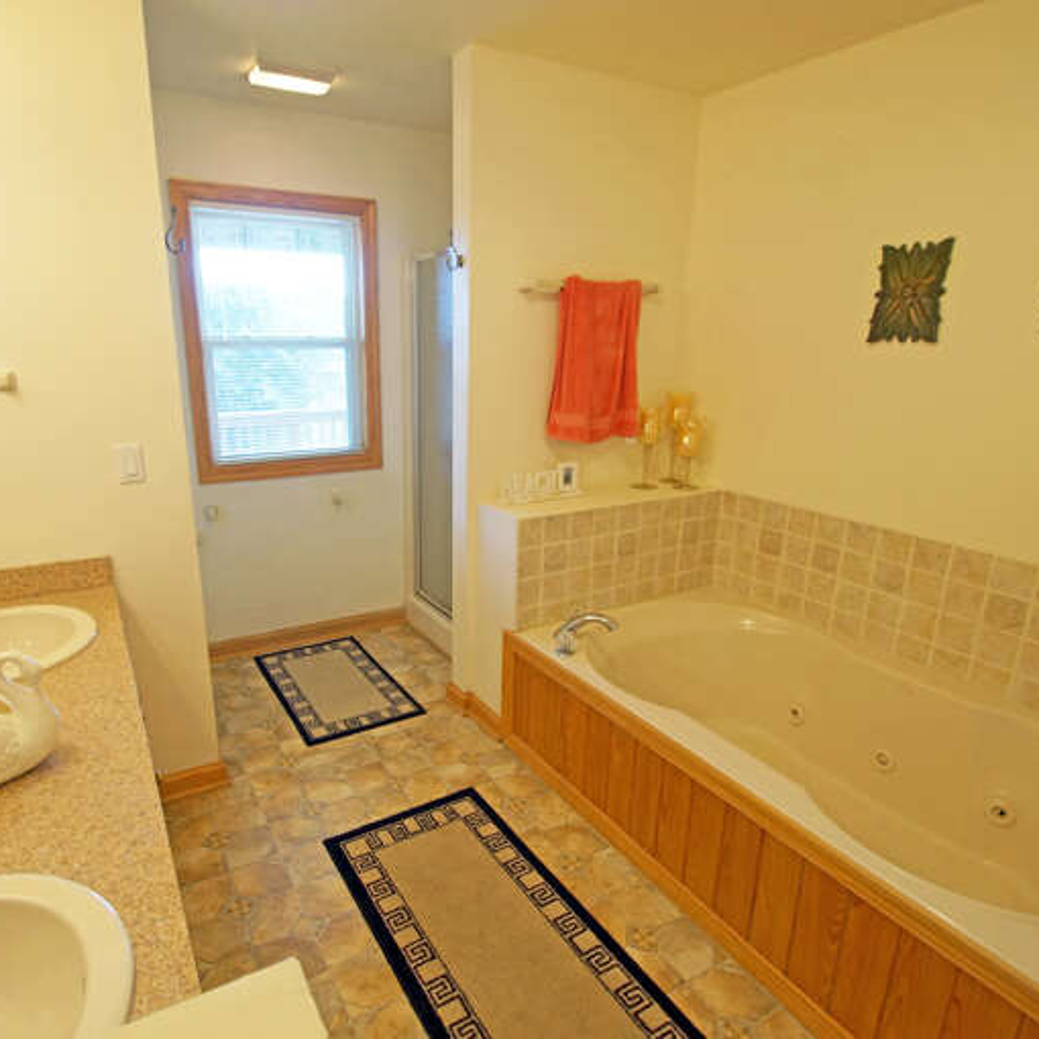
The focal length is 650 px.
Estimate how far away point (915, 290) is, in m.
2.14
